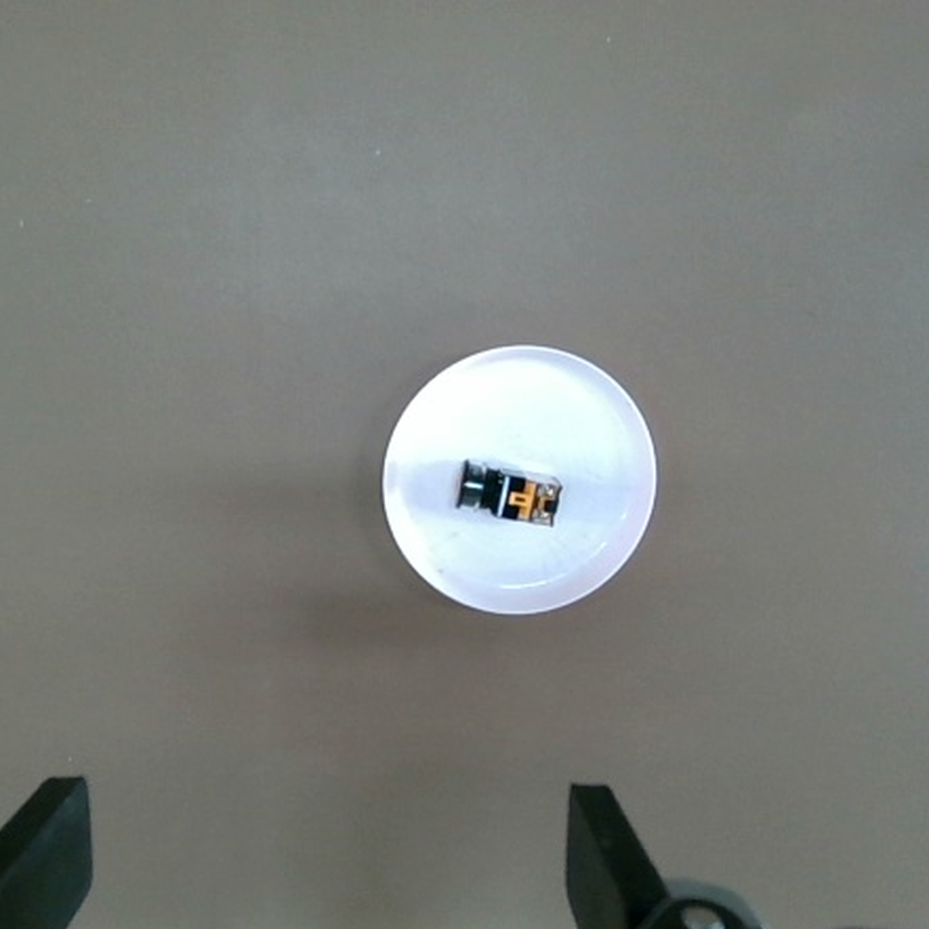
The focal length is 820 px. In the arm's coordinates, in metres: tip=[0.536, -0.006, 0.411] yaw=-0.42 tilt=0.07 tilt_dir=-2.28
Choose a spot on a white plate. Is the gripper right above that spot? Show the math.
White plate: pixel (522, 387)
Going straight down, the gripper lands at: (380, 485)
Gap right in the image ≈ 0.097 m
Gap up in the image ≈ 0.066 m
Image right, in the arm's axes = (cos(yaw), sin(yaw)) = (cos(-0.42), sin(-0.42)) = (0.913, -0.408)
Image up, in the arm's axes = (-sin(yaw), cos(yaw)) = (0.408, 0.913)
Move = gap right × image right + gap up × image up = 0.097 × (0.913, -0.408) + 0.066 × (0.408, 0.913) = (0.115, 0.021) m
Target = tip + move = (0.536, -0.006) + (0.115, 0.021) = (0.651, 0.015) m
Length of the move = √(0.115² + 0.021²) = 0.117 m
Lined up (within 0.02 m)? 0.117 ≥ 0.02, so no
